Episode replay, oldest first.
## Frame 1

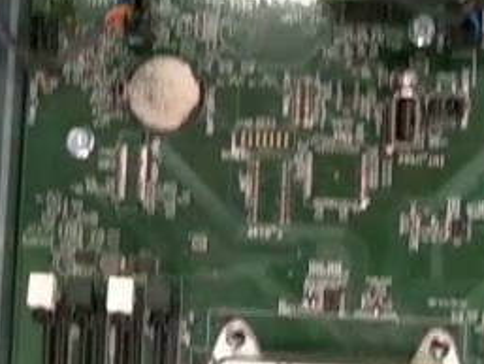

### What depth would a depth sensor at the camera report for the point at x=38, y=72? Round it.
8 inches

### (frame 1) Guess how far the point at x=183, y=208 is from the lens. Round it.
8 inches

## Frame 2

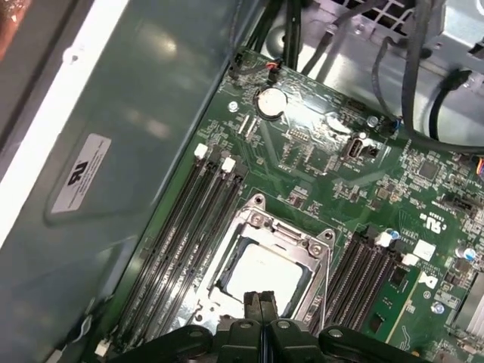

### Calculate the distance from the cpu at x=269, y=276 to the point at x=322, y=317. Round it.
2 inches

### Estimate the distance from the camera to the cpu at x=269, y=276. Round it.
8 inches

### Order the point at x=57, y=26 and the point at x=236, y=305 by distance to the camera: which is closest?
The point at x=57, y=26

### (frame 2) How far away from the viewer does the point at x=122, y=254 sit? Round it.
8 inches

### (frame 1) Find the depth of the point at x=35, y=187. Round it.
8 inches

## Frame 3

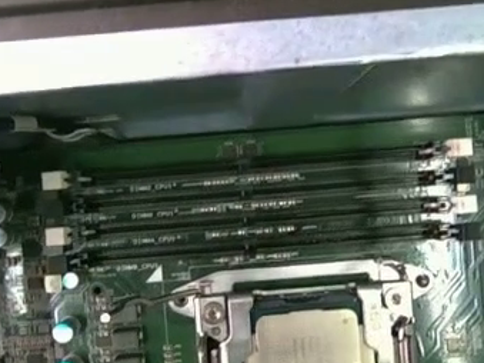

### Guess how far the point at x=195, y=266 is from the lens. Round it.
9 inches

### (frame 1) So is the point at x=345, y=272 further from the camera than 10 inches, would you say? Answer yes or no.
No

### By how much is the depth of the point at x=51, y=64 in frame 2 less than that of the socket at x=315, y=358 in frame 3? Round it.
6 inches

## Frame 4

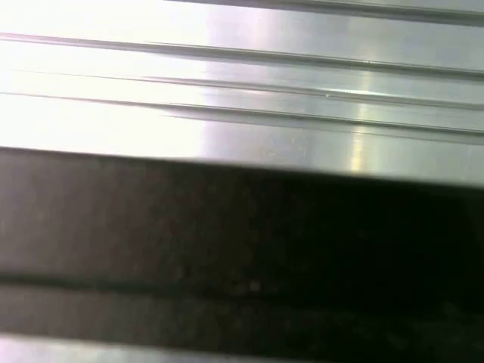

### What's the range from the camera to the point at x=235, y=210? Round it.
7 inches

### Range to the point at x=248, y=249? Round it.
7 inches

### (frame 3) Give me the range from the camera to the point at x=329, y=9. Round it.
3 inches

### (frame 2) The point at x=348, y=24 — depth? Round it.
9 inches

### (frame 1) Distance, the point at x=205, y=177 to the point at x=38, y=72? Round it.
2 inches

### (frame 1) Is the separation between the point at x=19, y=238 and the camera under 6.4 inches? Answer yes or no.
No

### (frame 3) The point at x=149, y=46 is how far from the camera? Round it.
3 inches

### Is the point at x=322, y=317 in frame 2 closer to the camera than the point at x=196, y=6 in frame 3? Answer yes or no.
No

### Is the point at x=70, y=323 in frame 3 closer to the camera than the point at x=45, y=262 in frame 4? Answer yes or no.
No

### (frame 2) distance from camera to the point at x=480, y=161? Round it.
8 inches

